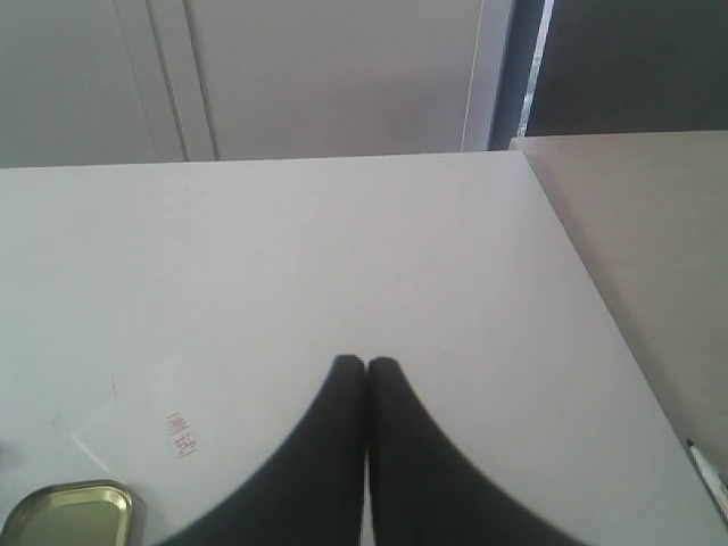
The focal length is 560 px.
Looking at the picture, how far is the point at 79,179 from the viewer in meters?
0.723

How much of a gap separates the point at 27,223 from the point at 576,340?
60.9 centimetres

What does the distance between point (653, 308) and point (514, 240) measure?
0.153m

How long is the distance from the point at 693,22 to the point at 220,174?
0.759 meters

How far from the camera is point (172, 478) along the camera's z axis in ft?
1.378

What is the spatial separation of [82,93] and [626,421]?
0.911m

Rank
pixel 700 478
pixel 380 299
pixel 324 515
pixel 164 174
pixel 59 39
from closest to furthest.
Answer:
pixel 324 515
pixel 700 478
pixel 380 299
pixel 164 174
pixel 59 39

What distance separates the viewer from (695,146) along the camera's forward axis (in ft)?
2.660

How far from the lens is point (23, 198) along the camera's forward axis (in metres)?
0.691

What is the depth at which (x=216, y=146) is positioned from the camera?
100.6cm

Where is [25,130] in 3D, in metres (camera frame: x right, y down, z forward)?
(-0.575, -0.198, 0.965)

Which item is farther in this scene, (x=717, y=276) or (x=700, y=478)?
(x=717, y=276)

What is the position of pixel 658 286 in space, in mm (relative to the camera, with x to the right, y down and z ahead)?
(310, 42, 593)

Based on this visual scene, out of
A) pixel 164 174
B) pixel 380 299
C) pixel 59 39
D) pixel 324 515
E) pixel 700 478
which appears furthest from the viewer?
pixel 59 39

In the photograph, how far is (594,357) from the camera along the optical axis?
505mm

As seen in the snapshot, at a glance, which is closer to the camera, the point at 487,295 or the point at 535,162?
the point at 487,295

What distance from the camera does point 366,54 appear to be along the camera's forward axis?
921mm

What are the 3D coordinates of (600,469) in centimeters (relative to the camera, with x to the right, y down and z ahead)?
(17.8, 16.7, 42.5)

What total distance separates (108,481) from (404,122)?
753 mm

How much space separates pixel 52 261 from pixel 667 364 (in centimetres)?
62.1

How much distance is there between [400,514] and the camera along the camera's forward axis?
62 millimetres

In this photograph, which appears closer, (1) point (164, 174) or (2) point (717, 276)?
(2) point (717, 276)

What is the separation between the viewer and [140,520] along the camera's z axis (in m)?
0.397
